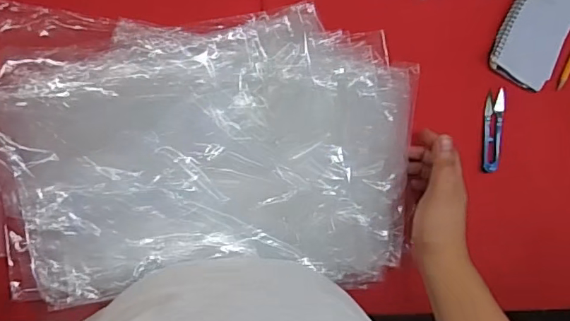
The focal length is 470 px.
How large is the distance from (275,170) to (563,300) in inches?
18.88

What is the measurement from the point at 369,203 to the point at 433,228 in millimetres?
77

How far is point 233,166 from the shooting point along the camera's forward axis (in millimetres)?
510

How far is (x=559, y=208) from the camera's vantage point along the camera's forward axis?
700 mm

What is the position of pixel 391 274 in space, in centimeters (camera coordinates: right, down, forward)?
(13.3, 14.5, 61.0)

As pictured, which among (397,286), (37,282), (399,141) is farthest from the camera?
(397,286)

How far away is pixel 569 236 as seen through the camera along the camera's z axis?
698 mm

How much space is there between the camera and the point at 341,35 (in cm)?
55.0

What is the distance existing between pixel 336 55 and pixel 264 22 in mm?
89

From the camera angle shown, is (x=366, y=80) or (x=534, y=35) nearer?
(x=366, y=80)

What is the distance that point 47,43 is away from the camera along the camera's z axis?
1.585 feet

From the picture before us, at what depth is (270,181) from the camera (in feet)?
1.67

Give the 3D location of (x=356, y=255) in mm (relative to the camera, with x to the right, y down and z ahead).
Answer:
(79, 108, 543)

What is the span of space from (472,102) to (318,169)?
0.25 m

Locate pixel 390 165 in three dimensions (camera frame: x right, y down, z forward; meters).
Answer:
(0.116, 0.006, 0.543)

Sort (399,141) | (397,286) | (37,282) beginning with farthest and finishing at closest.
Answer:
(397,286), (399,141), (37,282)

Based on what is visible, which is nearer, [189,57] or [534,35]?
[189,57]

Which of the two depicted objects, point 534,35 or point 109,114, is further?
point 534,35

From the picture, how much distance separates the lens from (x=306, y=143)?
50.7 cm

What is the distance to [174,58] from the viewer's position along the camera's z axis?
0.50 metres

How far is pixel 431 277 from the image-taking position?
0.49 m

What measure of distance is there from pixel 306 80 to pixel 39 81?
0.899 feet

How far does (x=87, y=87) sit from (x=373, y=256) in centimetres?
36.6
